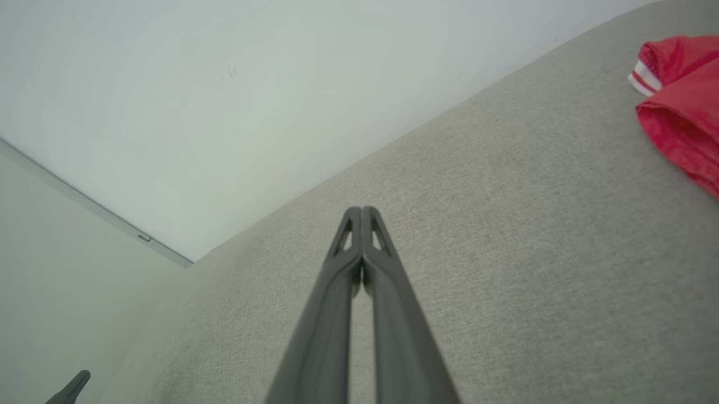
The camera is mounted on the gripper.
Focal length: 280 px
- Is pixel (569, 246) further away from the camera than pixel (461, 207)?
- nope
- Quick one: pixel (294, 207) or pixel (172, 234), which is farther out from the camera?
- pixel (172, 234)
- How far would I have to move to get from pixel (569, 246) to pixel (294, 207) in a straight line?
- 16.6 inches
